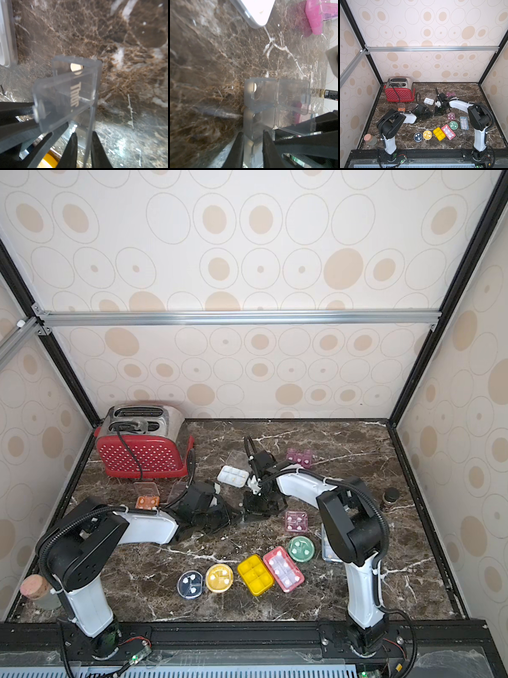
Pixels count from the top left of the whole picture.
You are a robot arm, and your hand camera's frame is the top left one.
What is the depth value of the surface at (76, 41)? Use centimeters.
Maybe 8.4 centimeters.
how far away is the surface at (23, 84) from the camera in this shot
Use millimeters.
The camera is 151 millimeters from the surface at (23, 84).
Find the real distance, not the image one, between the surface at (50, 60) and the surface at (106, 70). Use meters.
They're about 0.064 meters apart.
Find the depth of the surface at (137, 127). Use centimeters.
Approximately 8.9 centimeters.
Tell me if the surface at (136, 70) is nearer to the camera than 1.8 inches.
No.
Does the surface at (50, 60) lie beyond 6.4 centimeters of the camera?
Yes.
